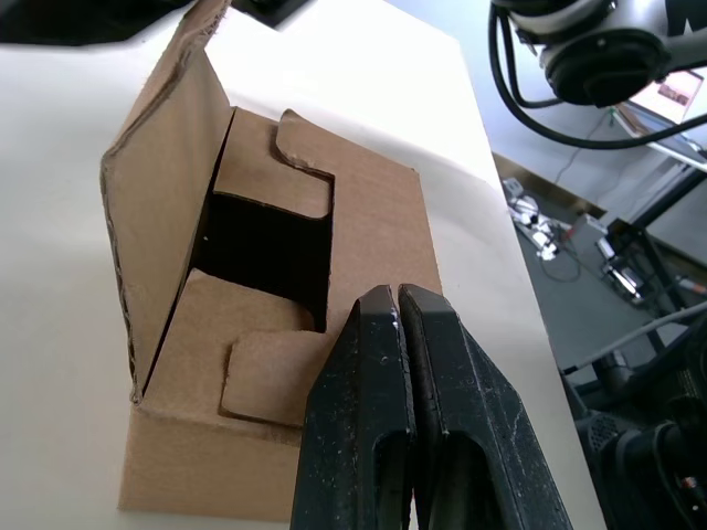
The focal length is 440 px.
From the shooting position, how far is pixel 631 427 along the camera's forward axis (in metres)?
0.295

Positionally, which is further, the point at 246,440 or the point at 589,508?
the point at 589,508

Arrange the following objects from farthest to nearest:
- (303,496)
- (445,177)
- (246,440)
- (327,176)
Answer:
(445,177) → (327,176) → (246,440) → (303,496)

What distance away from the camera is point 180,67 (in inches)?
3.09

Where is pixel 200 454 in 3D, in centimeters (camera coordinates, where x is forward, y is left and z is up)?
(8.9, 3.2, -3.9)

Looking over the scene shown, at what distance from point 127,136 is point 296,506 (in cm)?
5.5

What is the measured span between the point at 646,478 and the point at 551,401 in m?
0.100

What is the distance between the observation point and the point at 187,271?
10.6cm

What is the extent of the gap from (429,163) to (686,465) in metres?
0.243

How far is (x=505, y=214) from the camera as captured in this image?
0.322 m

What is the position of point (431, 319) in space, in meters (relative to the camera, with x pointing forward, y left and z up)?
(0.078, -0.014, -0.010)

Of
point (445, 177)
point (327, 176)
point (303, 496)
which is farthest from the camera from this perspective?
point (445, 177)

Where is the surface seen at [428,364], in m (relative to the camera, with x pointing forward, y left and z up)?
(0.067, -0.011, -0.016)

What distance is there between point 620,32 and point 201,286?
27.5cm

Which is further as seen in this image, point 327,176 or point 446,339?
point 327,176

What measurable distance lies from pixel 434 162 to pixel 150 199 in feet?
0.932

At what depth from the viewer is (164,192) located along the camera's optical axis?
0.083 metres

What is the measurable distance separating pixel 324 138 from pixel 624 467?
26.3cm

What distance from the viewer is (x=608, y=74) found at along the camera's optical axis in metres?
0.263

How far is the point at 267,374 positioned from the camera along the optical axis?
0.268ft

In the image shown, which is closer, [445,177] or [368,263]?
[368,263]

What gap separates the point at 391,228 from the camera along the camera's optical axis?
0.130 meters

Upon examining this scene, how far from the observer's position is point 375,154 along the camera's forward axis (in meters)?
0.154
